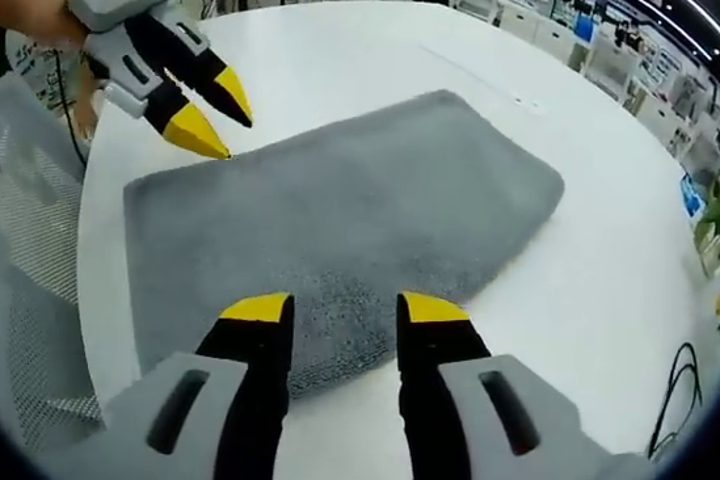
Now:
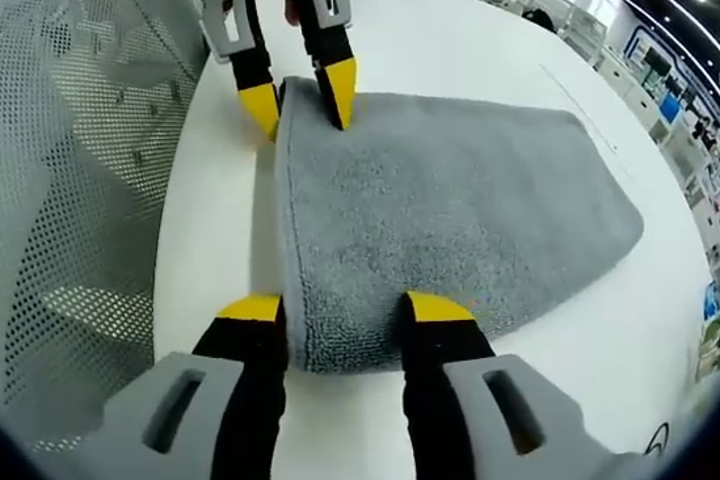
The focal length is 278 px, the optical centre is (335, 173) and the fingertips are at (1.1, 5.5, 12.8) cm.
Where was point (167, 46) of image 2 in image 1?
[51, 172]
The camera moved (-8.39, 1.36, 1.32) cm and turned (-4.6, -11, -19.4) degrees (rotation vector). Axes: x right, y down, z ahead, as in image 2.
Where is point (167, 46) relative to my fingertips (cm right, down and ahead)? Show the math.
Same point in image 1: (51, 172)
Lens distortion: too large to triangulate
Estimated depth ≈ 21.6 cm
Right of the camera ≈ -16.6 cm
Down from the camera ≈ -12.6 cm
Offset = (right, down, depth) − fingertips = (-16.6, -12.6, 21.6) − (1.1, 5.5, 12.8) = (-17.7, -18.1, 8.8) cm
Is that point where the fingertips would close? no
